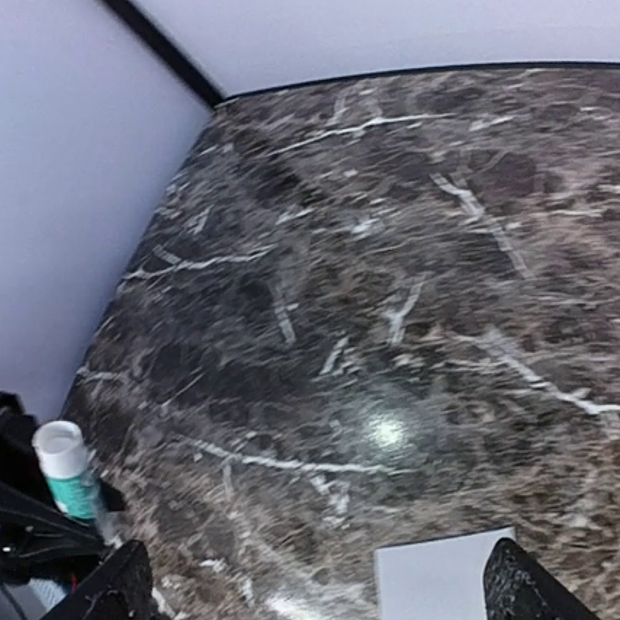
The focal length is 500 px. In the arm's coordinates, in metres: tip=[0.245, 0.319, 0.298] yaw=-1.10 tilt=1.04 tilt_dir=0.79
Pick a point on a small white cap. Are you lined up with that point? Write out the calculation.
Small white cap: pixel (60, 446)
Where the gripper would land if it went straight down: (508, 558)
Gap right in the picture ≈ -0.146 m
Gap up in the picture ≈ 0.046 m
Picture right, in the arm's axes = (cos(yaw), sin(yaw)) = (cos(-1.10), sin(-1.10)) = (0.454, -0.891)
Picture up, in the arm's axes = (-sin(yaw), cos(yaw)) = (0.891, 0.454)
Move = gap right × picture right + gap up × picture up = -0.146 × (0.454, -0.891) + 0.046 × (0.891, 0.454) = (-0.025, 0.151) m
Goal = tip + move = (0.245, 0.319) + (-0.025, 0.151) = (0.220, 0.470) m
Distance to move = √((-0.025)² + 0.151²) = 0.153 m
Lined up (within 0.02 m)? 0.153 ≥ 0.02, so no
